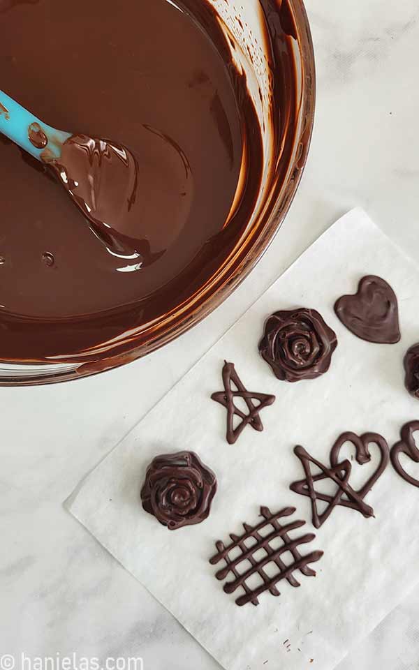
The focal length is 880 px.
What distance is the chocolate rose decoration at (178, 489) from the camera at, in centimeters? The depth is 39.5 cm.
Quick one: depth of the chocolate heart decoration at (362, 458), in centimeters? Roughly 40.5 cm from the viewpoint.
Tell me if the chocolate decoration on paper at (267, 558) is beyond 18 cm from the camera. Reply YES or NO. YES
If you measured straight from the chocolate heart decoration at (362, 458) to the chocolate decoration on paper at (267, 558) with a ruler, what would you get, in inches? Around 2.5 in, point to point.
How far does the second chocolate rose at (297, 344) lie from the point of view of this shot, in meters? Somewhere near 0.396 m.
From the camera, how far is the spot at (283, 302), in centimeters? Somewhere near 40.7 cm.
